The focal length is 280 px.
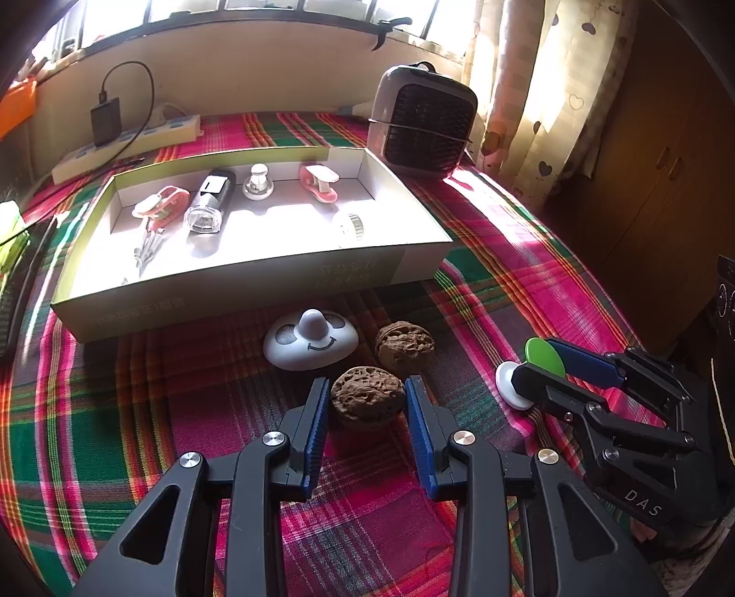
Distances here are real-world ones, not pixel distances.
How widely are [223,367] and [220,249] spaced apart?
0.281 feet

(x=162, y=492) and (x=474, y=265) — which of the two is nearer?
(x=162, y=492)

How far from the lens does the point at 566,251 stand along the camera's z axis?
12.41 inches

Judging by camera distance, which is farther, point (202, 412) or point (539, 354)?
point (539, 354)

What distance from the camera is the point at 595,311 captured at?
0.243 m

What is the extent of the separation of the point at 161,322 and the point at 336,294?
10.2cm

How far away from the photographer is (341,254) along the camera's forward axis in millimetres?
141

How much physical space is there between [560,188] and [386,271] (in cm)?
96.2

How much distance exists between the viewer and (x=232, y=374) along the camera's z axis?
0.123 m

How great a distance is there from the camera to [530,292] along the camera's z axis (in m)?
0.224

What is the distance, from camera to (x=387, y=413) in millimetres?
107

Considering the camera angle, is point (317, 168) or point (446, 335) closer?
point (446, 335)

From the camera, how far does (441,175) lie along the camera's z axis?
0.306m

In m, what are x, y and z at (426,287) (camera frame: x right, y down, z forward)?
(0.041, -0.017, 0.192)

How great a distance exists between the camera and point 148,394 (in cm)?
10.2

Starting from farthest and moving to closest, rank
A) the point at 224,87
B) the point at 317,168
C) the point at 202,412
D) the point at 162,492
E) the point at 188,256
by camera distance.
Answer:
the point at 224,87 → the point at 317,168 → the point at 188,256 → the point at 202,412 → the point at 162,492

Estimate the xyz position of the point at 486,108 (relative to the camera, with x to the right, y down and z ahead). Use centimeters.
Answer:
(23.2, -39.6, 40.9)

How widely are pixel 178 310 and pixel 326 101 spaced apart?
20.55 inches

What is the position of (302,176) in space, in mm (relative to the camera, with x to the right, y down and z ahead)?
(-58, -121, 228)

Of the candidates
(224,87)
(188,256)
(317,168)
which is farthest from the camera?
(224,87)

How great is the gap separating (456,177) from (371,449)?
372 millimetres

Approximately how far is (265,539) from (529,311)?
23.1 cm

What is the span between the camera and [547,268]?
0.864 feet
